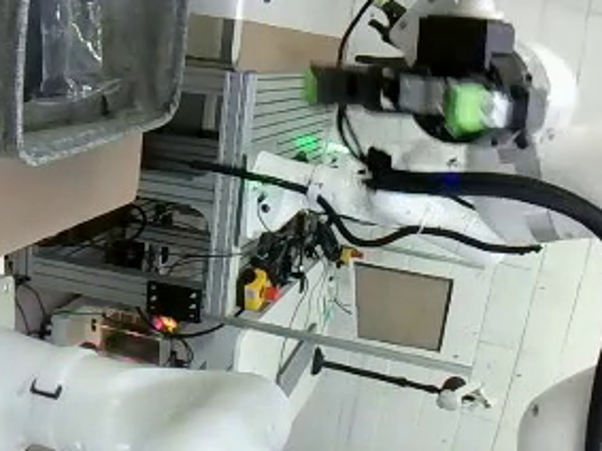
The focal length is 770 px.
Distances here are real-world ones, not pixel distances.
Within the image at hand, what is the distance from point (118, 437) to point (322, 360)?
2.315 meters

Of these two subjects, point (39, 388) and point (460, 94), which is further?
point (39, 388)

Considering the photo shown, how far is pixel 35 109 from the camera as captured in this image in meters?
0.669

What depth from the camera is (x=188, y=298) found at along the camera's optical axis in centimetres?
193.0

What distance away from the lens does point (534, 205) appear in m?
0.604

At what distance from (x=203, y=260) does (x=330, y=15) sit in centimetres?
89.4

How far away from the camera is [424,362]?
2664 millimetres

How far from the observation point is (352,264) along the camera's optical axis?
8.987ft

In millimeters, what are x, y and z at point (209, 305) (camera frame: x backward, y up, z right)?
(-1917, -198, -228)

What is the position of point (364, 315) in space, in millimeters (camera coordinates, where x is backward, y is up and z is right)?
(-2749, -319, 231)

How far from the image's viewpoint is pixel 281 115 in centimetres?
211.3

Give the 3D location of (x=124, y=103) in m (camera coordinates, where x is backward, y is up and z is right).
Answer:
(-0.798, 0.133, -0.183)

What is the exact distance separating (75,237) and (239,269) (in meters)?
0.610

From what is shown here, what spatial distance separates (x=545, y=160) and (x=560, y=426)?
222 mm

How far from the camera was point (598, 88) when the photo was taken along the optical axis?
318.2 cm

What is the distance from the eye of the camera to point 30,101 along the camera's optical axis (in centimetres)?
66.0

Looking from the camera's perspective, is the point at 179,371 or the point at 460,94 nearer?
the point at 460,94

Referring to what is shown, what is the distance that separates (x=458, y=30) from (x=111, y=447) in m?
0.507

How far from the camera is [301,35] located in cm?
210.7

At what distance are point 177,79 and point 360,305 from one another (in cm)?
202.6
